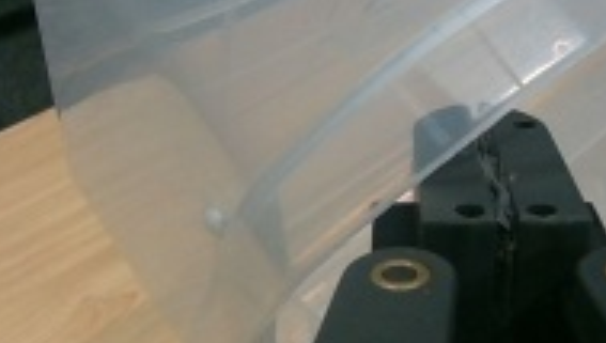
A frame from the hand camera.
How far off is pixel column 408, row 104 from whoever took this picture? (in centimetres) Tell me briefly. It's 9.4 centimeters away.
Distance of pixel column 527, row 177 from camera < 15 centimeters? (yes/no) Yes
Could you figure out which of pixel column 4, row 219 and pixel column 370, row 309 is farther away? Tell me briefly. Pixel column 4, row 219 is more distant.
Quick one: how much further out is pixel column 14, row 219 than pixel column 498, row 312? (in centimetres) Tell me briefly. Something like 35.9 centimeters.
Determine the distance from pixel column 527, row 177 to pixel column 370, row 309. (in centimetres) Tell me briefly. 3.3 centimeters
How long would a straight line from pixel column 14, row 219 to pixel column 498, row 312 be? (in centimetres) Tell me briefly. Best guess: 40.7 centimeters.
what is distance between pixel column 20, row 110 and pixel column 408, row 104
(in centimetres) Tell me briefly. About 161.7 centimeters apart.
